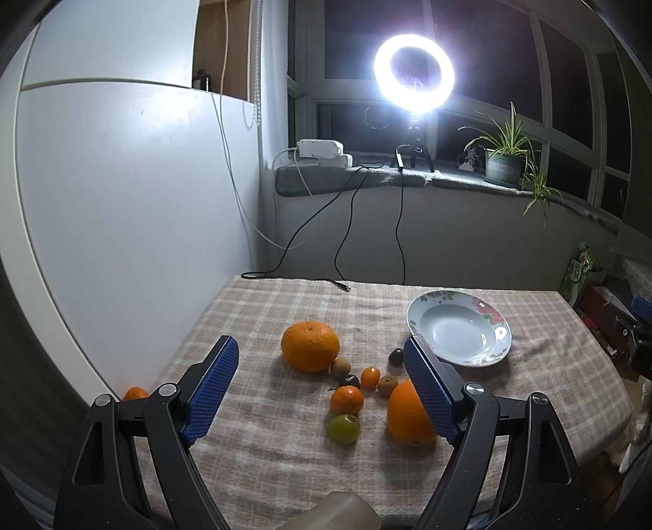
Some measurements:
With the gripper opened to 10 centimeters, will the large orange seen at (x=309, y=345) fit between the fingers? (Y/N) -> Y
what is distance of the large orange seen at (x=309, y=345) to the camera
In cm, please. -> Estimated at 29.1 centimeters.
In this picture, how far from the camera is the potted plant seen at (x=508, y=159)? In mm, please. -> 572 millimeters or so.
